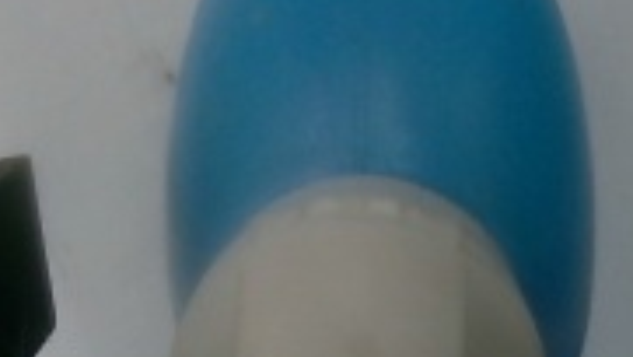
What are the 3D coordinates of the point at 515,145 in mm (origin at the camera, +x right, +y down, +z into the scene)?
(21, -4, 79)

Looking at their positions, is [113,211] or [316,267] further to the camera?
[113,211]

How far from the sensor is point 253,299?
0.062 metres

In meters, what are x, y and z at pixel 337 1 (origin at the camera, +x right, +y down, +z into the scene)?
(0.002, -0.020, 0.084)

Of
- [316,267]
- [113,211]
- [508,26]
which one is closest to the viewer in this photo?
[316,267]

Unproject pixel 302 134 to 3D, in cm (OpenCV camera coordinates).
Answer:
(-0.1, -0.5, 7.8)

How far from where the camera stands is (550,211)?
0.081m

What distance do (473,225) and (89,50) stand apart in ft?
0.702

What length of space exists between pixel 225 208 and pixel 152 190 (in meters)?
0.189

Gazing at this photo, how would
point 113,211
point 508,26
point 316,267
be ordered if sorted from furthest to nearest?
point 113,211 > point 508,26 > point 316,267

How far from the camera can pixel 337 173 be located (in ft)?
0.244

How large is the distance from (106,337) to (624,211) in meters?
0.187

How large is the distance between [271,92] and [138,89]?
184mm

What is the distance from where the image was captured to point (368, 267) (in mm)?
61

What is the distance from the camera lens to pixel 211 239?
83 millimetres

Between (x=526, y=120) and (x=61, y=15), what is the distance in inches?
8.19

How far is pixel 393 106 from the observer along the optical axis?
0.077 m

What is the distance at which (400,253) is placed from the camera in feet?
0.204

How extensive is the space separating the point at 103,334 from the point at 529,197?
0.233m

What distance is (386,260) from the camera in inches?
2.43

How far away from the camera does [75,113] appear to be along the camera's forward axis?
0.261m
